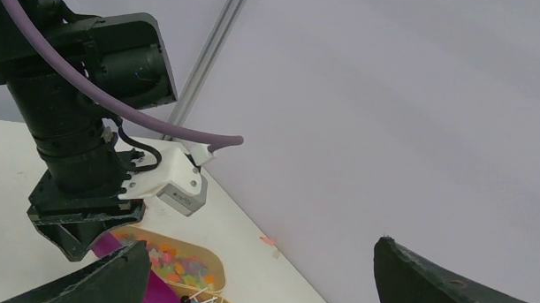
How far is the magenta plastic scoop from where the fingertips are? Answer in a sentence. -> The fingertips are 38.6 cm from the magenta plastic scoop.
